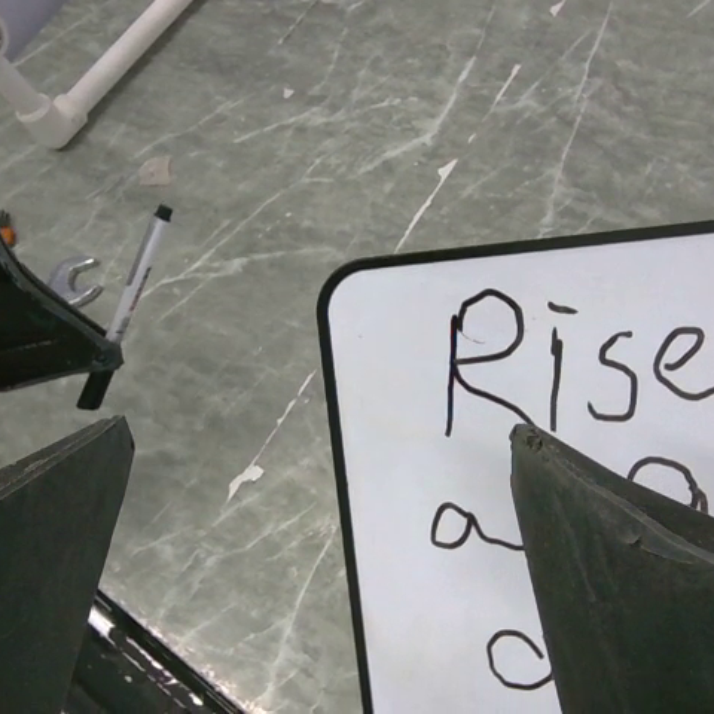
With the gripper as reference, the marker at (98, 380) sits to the left.
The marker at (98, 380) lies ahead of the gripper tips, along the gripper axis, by 0.175 m.
